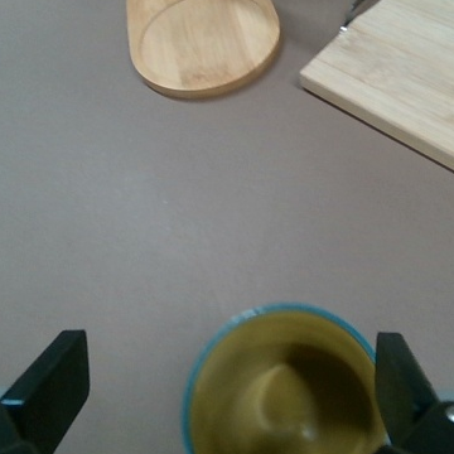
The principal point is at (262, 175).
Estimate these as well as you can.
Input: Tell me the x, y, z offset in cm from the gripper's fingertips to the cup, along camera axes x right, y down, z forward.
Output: (2.3, 6.3, 10.9)
